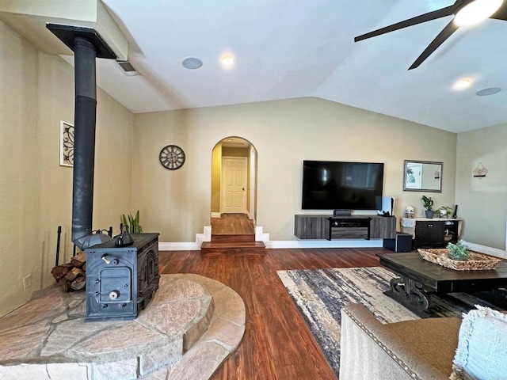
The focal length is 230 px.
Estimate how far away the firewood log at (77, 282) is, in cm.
233.2
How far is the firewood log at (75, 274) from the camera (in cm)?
233.9
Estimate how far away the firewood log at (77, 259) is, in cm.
248.3
